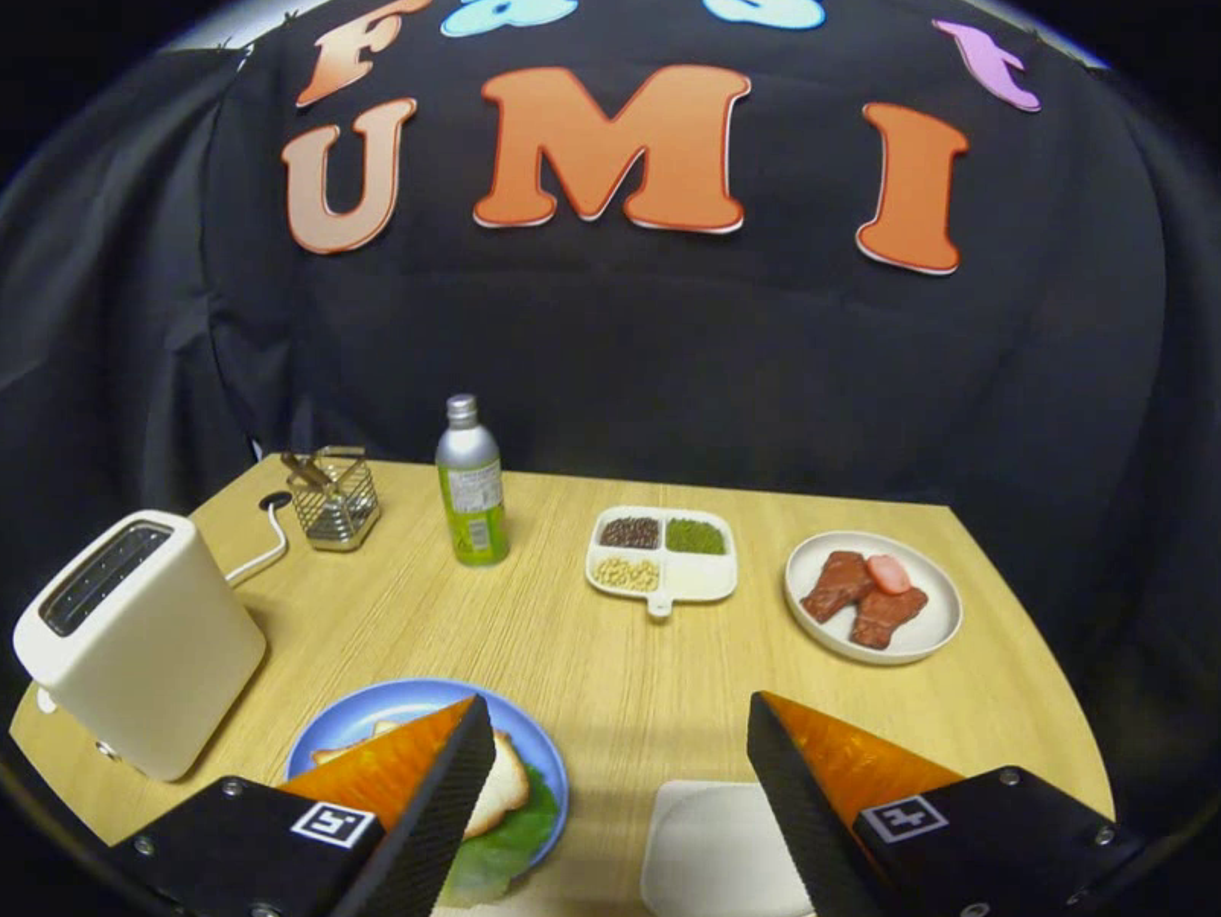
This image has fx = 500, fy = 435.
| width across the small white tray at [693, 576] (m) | 0.16 |
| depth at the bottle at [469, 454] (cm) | 45 |
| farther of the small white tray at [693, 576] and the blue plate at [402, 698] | small white tray |
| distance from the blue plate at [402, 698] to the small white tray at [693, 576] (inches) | 12 |
